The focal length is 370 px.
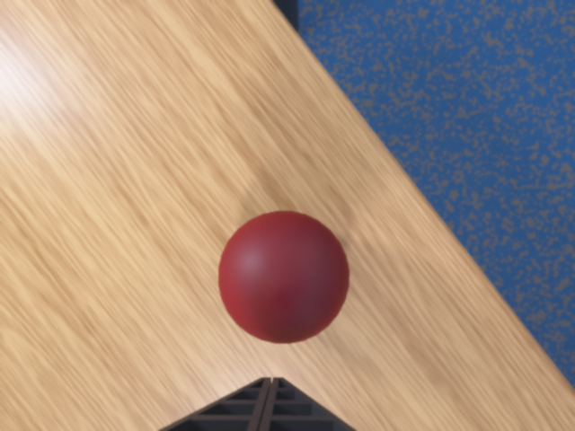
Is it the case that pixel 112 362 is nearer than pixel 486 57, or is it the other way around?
pixel 112 362

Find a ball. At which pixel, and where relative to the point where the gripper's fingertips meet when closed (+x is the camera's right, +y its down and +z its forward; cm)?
[283,277], offset (0.4, -4.2, 0.8)

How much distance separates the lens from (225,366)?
0.660 ft

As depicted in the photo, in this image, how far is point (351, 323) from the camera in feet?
0.650

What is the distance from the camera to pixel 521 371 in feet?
0.642

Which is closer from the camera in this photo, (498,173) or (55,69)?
(55,69)

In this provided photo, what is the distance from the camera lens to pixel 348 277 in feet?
0.517

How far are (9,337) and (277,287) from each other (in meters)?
0.170

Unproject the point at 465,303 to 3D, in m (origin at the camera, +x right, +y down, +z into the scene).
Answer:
(0.095, 0.047, 0.196)

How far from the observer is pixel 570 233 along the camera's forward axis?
798mm

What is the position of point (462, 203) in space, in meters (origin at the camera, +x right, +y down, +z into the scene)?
(0.382, -0.026, 0.804)

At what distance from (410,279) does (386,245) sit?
0.87 inches

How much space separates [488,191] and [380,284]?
2.374 feet

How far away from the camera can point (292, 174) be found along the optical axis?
197 millimetres

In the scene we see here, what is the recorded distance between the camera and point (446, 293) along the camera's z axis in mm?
196

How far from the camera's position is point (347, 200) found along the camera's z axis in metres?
0.196

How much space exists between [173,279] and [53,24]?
153 millimetres
